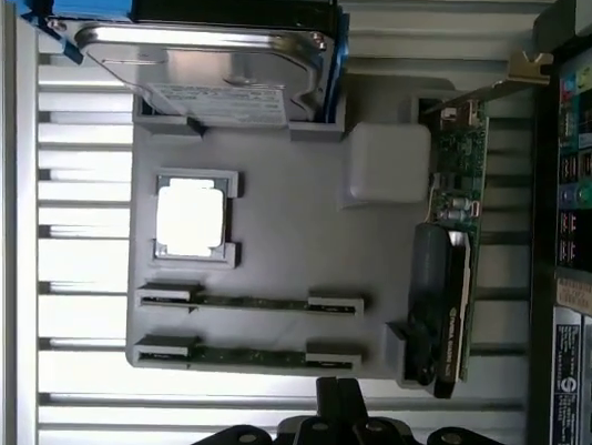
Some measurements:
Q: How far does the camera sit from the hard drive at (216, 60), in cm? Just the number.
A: 16.6
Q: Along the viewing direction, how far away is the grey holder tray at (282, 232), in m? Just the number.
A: 0.298
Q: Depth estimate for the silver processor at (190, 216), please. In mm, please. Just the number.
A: 285
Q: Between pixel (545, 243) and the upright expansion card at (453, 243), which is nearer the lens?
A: upright expansion card at (453, 243)
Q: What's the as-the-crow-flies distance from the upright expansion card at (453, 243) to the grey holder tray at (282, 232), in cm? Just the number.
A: 11.7
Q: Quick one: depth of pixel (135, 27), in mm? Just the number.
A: 150
